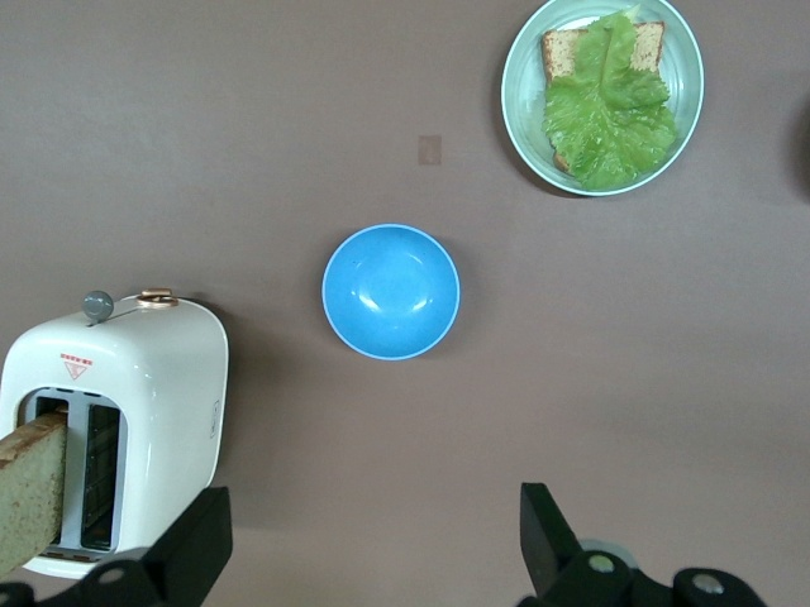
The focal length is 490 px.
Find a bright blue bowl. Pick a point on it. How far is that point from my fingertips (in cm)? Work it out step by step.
Where the fingertips would meet: pixel (378, 494), depth ~ 16.4 cm
Bright blue bowl: pixel (392, 290), depth ~ 51.7 cm
Forward = object depth - fingertip depth = 51.7 - 16.4 = 35.3 cm
Right of the fingertips ~ -0.7 cm
Down from the fingertips ~ -8.2 cm
Straight-line distance = sqrt(forward**2 + right**2 + down**2) = sqrt(35.3**2 + (-0.7)**2 + (-8.2)**2) = 36.2 cm
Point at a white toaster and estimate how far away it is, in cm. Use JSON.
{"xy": [139, 376], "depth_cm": 38.9}
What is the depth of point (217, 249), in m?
0.529
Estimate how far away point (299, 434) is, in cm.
56.3
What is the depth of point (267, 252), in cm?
52.9
